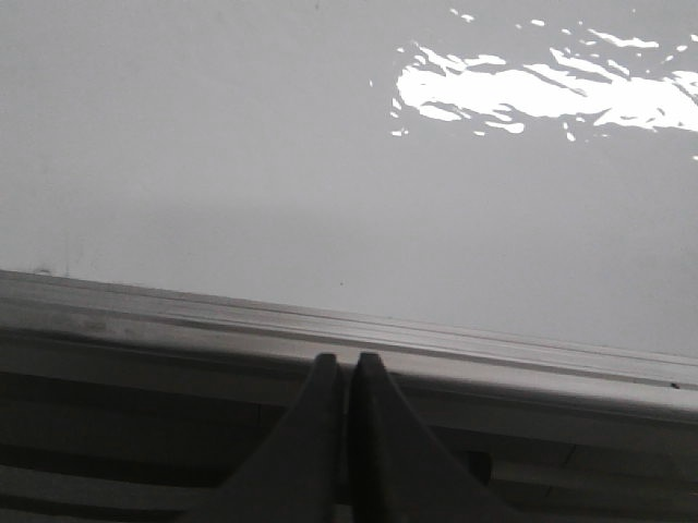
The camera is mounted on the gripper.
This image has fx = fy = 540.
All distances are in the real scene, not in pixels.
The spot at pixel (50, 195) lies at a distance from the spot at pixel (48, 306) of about 4.4 cm.
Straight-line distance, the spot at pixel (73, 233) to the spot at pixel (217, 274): 5.5 cm.
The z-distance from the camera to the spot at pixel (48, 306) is 18.1 cm.
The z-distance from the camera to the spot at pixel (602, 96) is 20.4 cm.
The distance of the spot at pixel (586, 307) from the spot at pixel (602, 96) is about 8.0 cm.
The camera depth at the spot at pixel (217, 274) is 19.6 cm.
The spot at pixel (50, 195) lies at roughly 20.0 cm from the camera.
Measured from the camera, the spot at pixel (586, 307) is 19.3 cm away.
